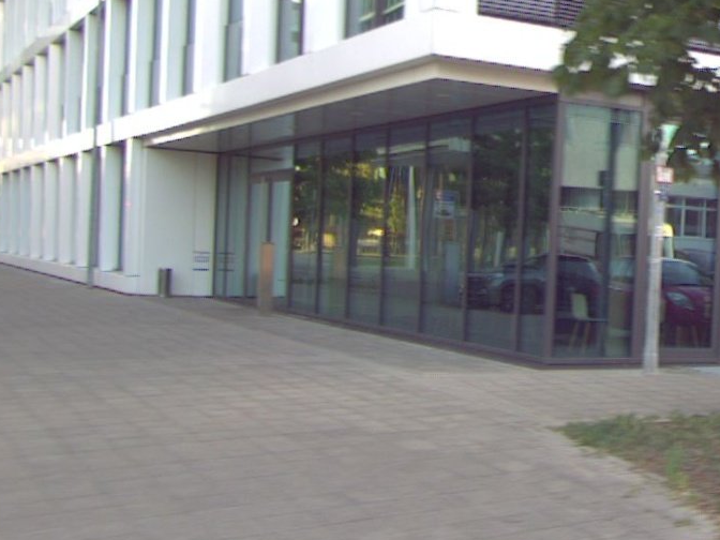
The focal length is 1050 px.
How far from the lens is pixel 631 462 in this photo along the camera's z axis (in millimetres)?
7040

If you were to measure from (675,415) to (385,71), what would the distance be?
6042 mm

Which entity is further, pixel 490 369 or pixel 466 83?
pixel 466 83

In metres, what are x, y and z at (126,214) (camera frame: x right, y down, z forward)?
(-4.88, -1.13, 24.45)

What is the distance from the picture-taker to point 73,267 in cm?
2961

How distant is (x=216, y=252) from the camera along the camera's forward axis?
82.4 ft

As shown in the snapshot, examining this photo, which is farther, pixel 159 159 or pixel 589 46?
pixel 159 159

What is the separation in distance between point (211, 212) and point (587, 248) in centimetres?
1226

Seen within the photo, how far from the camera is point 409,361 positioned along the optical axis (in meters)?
11.9

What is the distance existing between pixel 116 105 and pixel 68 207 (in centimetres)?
587

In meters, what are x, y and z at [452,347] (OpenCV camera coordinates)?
(1.19, 0.95, 13.44)

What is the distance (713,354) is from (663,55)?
292 inches

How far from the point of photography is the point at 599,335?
43.6 ft

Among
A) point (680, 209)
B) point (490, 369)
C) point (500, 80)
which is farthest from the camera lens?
point (680, 209)

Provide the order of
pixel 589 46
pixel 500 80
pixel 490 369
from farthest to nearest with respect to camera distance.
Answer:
pixel 500 80 → pixel 490 369 → pixel 589 46

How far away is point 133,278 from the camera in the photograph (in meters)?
24.7

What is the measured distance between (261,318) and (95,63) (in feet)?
48.2

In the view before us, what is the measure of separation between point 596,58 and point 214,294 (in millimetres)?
16628

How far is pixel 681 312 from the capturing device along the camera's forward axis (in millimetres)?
16653

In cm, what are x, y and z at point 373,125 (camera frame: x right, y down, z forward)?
(29, -241, 1880)

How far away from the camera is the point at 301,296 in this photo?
2298 cm

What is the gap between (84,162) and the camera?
29.5 meters

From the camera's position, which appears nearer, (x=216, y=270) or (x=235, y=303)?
(x=235, y=303)
